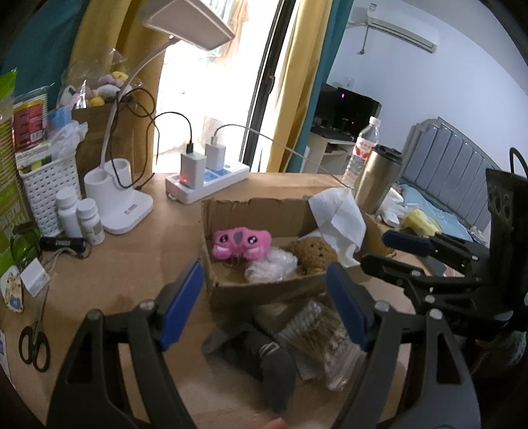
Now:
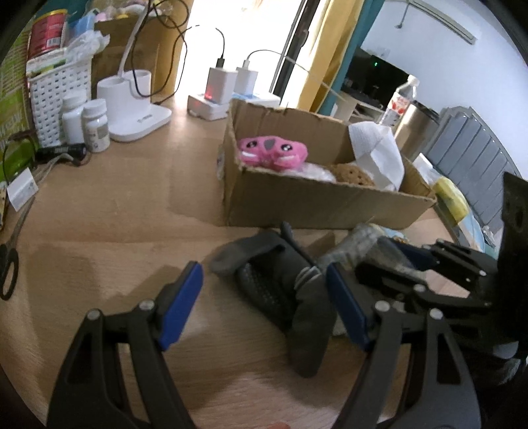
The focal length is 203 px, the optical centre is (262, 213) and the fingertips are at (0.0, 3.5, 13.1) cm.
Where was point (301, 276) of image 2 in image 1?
[262, 350]
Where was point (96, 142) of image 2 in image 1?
[93, 237]
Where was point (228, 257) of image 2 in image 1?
[212, 341]
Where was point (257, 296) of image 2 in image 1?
[237, 363]
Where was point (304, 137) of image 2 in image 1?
[268, 221]
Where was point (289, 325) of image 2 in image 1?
[262, 380]
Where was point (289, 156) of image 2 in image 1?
[255, 249]
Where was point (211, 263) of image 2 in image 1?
[201, 346]
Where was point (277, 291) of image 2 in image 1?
[250, 359]
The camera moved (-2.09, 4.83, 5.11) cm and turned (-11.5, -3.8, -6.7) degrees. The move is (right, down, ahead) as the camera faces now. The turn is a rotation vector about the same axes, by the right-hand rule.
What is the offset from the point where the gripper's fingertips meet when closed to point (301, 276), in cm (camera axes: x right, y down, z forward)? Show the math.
In image 1: (262, 350)
Lens distortion: too large to triangulate
Depth by eye ≈ 11.1 cm
Right of the camera ≈ 2.2 cm
Down from the camera ≈ 3.6 cm
From the fingertips = (right, down, depth) - fingertips = (2.2, 3.6, 11.1) - (0.0, 3.5, 13.1) = (2.2, 0.1, -2.0) cm
Between the fingers? maybe
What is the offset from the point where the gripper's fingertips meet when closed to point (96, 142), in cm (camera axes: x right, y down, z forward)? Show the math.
In image 1: (93, 237)
Lens distortion: too large to triangulate
Depth by eye ≈ 16.7 cm
Right of the camera ≈ -19.7 cm
Down from the camera ≈ -8.3 cm
From the fingertips = (right, down, depth) - fingertips = (-19.7, -8.3, 16.7) - (0.0, 3.5, 13.1) = (-19.7, -11.8, 3.6) cm
Between the fingers? no
